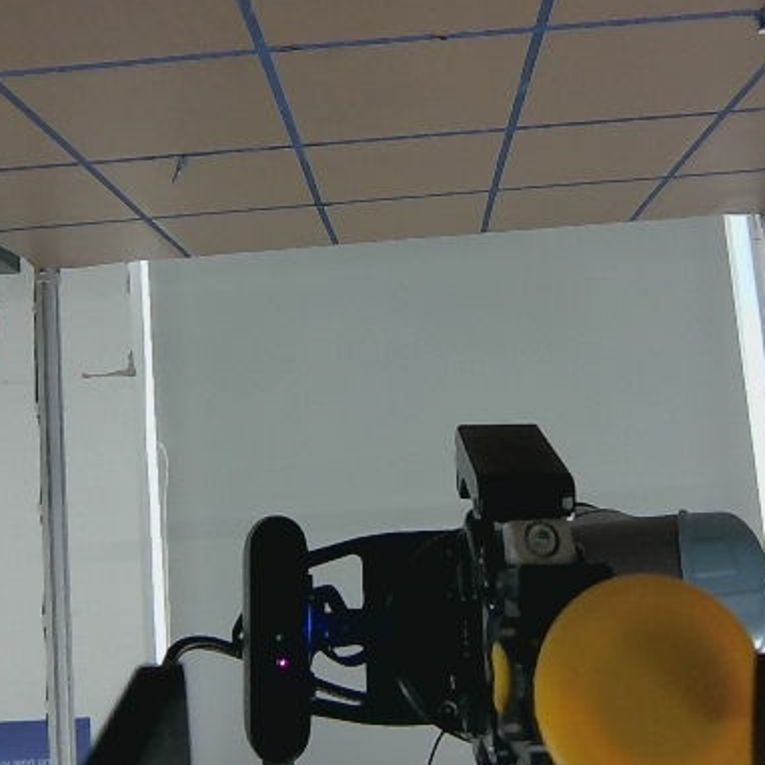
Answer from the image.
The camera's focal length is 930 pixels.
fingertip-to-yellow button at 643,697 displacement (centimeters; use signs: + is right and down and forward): (2.9, 0.0, -0.5)
